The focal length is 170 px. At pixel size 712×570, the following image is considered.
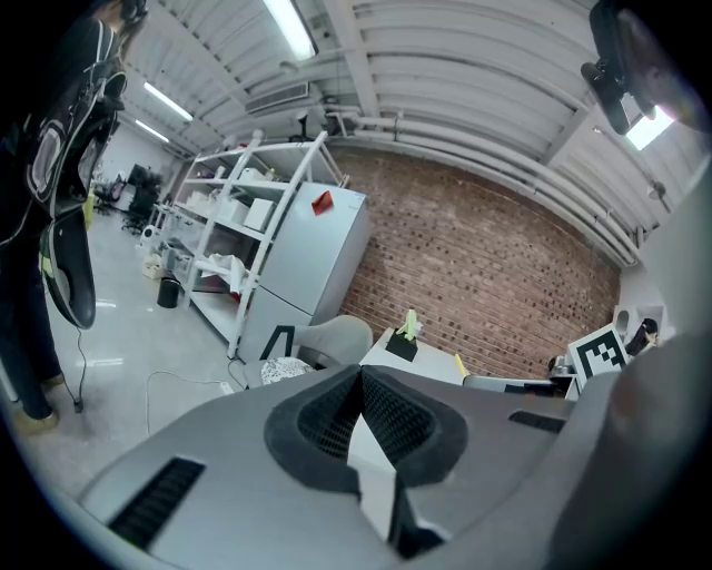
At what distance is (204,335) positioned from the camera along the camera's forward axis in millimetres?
1181

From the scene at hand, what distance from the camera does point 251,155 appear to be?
56.16 inches

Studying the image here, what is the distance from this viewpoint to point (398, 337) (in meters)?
0.78

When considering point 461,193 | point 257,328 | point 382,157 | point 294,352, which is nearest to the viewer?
point 294,352

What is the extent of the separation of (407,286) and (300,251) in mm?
965

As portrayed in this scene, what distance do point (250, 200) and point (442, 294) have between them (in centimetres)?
235.8

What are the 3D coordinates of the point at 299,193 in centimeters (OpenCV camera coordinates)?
(-43.9, -66.8, 113.7)

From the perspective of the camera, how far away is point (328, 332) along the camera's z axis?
3.132ft

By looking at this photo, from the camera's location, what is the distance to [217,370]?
0.94 metres

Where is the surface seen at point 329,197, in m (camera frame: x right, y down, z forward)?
(-0.195, -0.577, 1.066)

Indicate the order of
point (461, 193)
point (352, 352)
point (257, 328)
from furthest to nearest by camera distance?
point (461, 193), point (257, 328), point (352, 352)

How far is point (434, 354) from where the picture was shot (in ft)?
3.42

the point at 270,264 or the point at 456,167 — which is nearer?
the point at 270,264

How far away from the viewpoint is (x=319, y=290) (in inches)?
40.56

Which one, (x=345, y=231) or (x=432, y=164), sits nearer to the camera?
(x=345, y=231)

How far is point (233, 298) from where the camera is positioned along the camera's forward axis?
74.10 inches

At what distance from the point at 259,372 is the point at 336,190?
114.6cm

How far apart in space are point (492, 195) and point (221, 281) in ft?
11.13

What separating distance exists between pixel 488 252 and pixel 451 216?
49.8cm

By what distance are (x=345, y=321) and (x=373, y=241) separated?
0.94 meters

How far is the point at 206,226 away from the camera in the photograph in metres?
1.37

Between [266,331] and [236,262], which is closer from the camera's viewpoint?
[266,331]

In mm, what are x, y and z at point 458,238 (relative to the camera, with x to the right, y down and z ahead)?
(943, -413, 1429)
